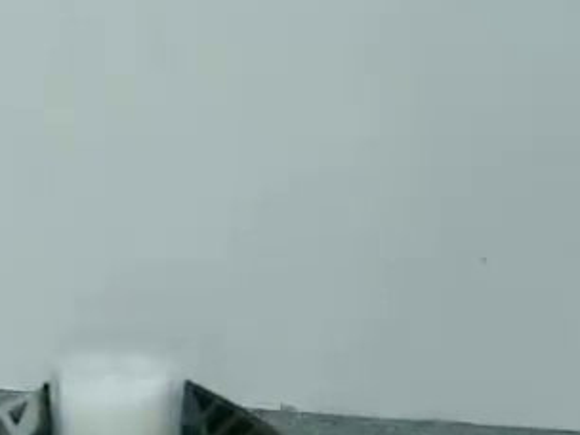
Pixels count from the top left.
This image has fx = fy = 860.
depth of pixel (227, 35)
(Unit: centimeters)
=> Close to 46.4 centimetres.
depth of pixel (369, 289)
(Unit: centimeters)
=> Close to 54.9 centimetres.
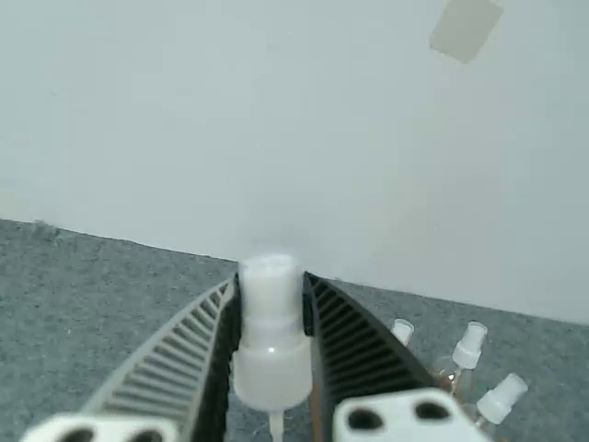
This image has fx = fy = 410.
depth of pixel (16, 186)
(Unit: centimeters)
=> Close to 48.8 centimetres.
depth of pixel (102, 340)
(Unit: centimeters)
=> Close to 39.7 centimetres.
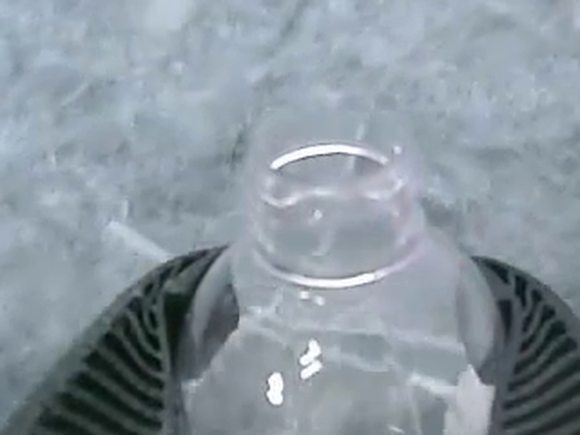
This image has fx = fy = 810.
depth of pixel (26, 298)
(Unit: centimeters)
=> Close to 24.8 centimetres.
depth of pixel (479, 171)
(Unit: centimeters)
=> Close to 26.5 centimetres.
